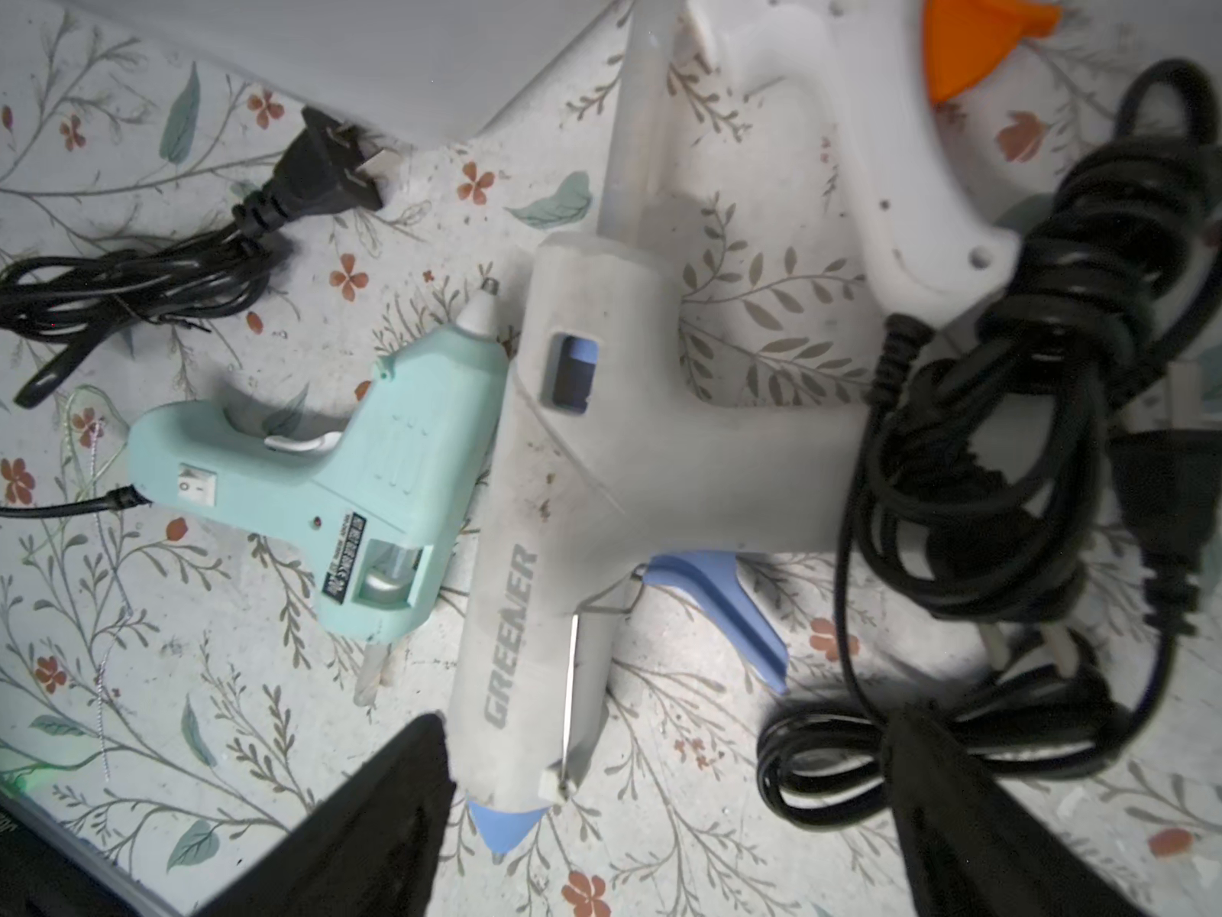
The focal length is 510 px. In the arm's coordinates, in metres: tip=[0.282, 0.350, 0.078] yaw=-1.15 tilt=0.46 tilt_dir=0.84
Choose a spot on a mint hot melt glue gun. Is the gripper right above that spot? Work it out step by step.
Mint hot melt glue gun: at (364, 494)
Where the gripper would land: (721, 611)
Offset right in the image ~ -0.106 m
Offset up in the image ~ 0.034 m
Image right, in the arm's axes = (cos(yaw), sin(yaw)) = (cos(-1.15), sin(-1.15)) = (0.408, -0.913)
Image up, in the arm's axes = (-sin(yaw), cos(yaw)) = (0.913, 0.408)
Move = offset right * image right + offset up * image up = -0.106 * (0.408, -0.913) + 0.034 * (0.913, 0.408) = (-0.012, 0.111) m
Goal = tip + move = (0.282, 0.350) + (-0.012, 0.111) = (0.270, 0.461) m
Distance to move = sqrt((-0.012)**2 + 0.111**2) = 0.112 m
Lined up (within 0.02 m)? 0.112 >= 0.02, so no
